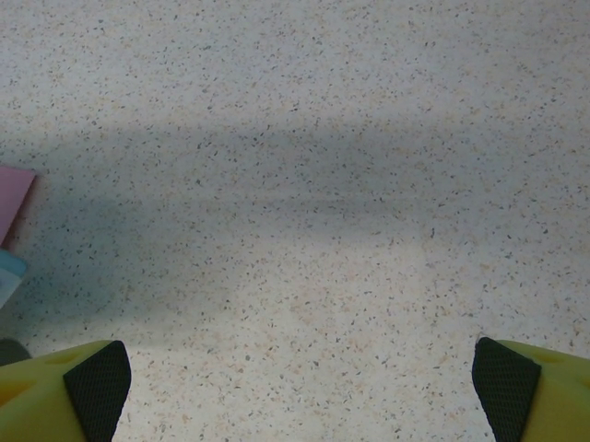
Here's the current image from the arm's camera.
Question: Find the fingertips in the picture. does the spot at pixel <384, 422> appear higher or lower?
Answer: Lower.

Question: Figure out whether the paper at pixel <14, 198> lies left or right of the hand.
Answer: Left.

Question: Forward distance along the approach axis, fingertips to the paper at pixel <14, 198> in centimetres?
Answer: 21.0 cm.

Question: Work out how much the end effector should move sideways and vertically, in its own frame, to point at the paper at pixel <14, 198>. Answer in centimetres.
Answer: 24.0 cm to the left; 4.1 cm down.

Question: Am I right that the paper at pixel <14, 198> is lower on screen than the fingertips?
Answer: No.

